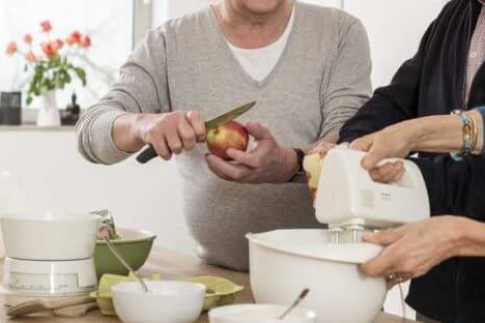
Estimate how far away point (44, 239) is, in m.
1.877
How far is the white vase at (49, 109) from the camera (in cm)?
529.7
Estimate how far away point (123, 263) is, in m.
1.944
